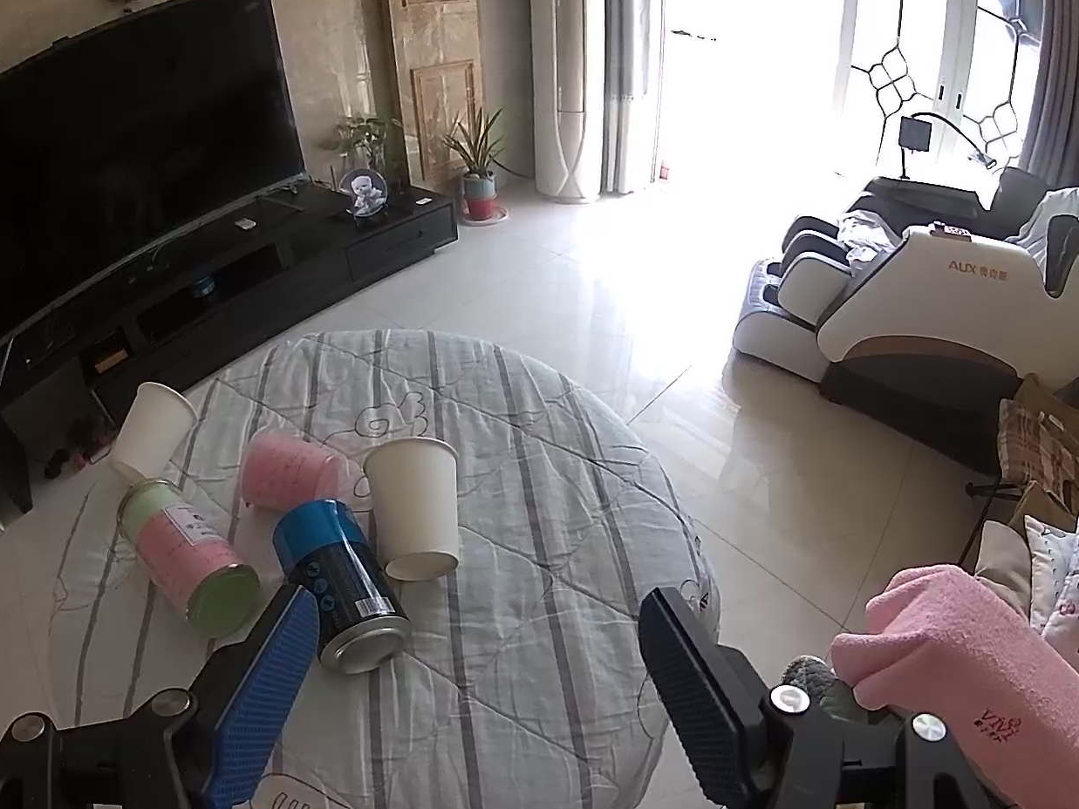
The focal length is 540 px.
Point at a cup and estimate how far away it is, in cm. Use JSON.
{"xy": [410, 475], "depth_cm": 37.4}
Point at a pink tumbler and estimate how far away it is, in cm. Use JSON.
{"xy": [290, 471], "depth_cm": 39.7}
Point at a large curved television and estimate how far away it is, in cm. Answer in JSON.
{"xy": [148, 125], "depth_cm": 122.6}
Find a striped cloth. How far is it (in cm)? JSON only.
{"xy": [425, 794], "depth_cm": 28.1}
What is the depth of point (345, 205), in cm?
174.5
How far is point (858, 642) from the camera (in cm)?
56.0
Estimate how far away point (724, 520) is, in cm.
123.6
